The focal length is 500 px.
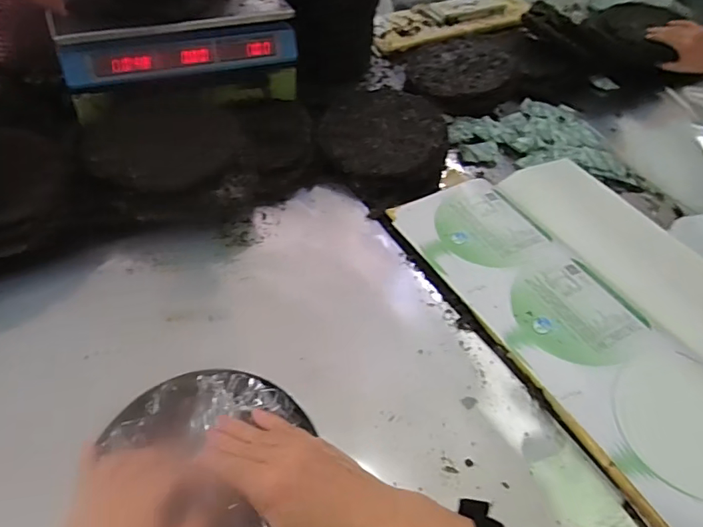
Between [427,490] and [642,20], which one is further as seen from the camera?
[642,20]

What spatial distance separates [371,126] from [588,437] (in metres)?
0.56

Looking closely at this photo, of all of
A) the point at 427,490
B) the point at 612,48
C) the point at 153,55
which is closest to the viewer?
the point at 427,490

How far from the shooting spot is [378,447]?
49.0cm

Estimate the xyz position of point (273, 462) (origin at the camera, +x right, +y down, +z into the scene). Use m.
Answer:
(-0.052, 0.134, 0.334)

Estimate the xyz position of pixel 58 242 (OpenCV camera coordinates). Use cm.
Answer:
(-36.5, -2.6, 62.0)

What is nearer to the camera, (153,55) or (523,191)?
(153,55)

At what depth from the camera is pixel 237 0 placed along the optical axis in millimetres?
773

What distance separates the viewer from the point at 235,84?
881 mm

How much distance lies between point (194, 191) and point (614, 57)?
95.8 cm

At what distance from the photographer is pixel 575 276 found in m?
0.63

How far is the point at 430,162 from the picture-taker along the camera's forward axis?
0.77 meters

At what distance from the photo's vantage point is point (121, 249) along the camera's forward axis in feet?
2.16

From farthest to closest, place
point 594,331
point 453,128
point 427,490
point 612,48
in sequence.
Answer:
point 612,48
point 453,128
point 594,331
point 427,490

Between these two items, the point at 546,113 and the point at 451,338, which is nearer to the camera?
the point at 451,338

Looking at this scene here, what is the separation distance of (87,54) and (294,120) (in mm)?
305

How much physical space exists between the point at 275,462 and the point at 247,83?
2.401 feet

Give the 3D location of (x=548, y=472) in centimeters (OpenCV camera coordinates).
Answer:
(19.1, 20.2, 48.2)

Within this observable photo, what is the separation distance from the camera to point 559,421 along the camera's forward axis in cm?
52.1

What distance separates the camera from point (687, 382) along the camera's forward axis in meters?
0.53

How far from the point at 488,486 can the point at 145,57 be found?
71.2cm

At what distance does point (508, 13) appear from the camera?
131.3 centimetres

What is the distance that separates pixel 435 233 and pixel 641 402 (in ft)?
1.03
